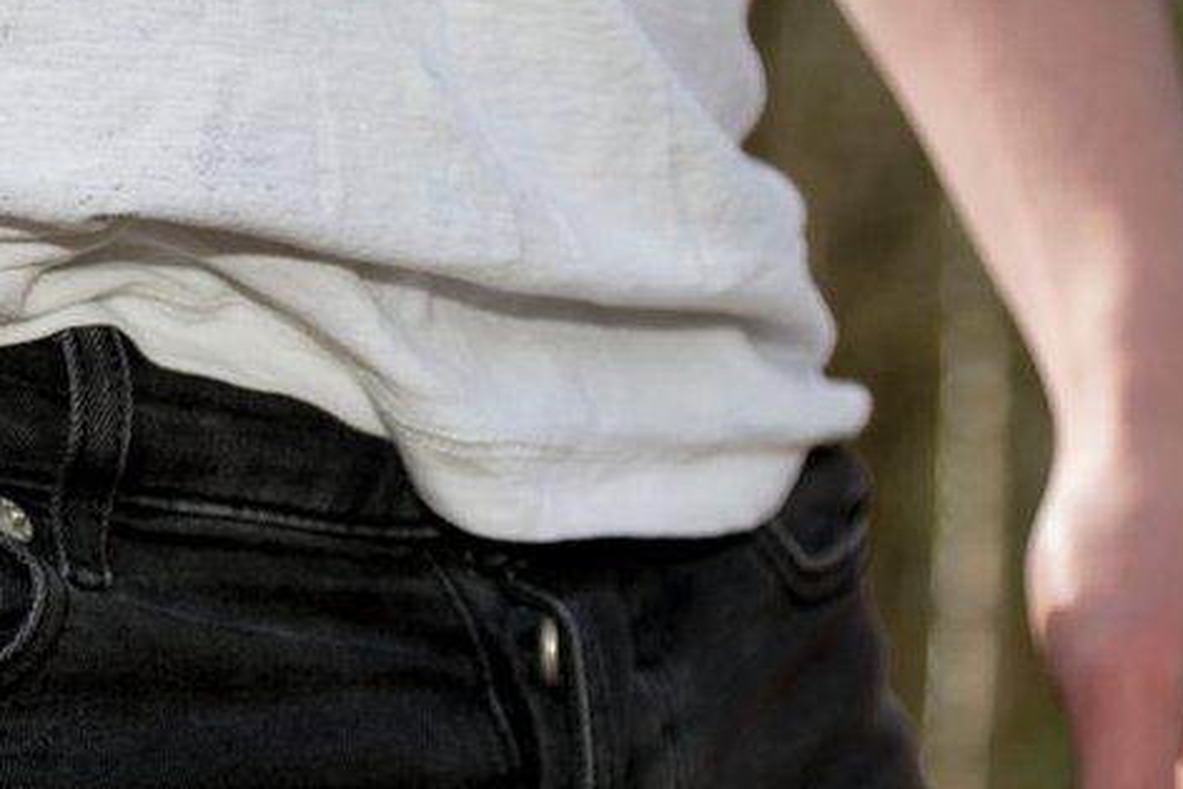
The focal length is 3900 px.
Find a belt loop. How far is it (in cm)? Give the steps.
Pixel: (91, 452)
Edges: (83, 587), (101, 324)
Size in pixels = sqrt((101 - 83)^2 + (587 - 324)^2) = 264 px
Real size ≈ 5.7 cm
Distance from the camera = focal length * real size / size in pixels = 3900 * 5.7 / 264 = 84.2 cm
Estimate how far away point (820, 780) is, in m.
1.015
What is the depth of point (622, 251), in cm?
91.3
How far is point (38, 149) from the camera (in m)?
0.813
